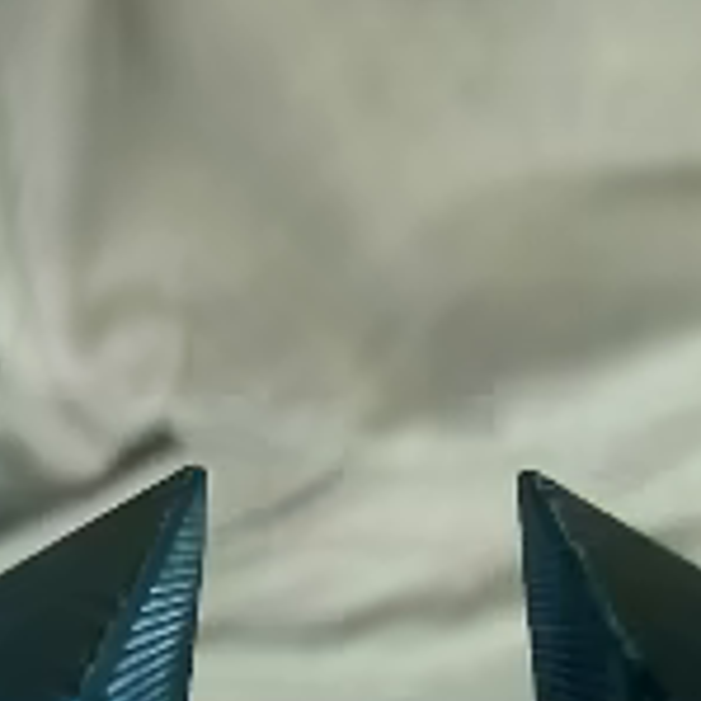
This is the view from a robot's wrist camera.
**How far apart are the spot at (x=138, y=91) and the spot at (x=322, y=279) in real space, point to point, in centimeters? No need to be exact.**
Approximately 5 centimeters

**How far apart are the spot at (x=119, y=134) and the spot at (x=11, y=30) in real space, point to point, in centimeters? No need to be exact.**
Approximately 2 centimeters

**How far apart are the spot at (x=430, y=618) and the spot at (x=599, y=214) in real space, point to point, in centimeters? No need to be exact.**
Approximately 11 centimeters

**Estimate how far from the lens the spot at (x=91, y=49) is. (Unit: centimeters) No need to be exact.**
Approximately 17 centimeters

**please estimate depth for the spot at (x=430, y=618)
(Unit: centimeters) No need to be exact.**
Approximately 27 centimeters

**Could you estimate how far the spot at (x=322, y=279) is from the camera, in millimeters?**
Approximately 203 millimeters

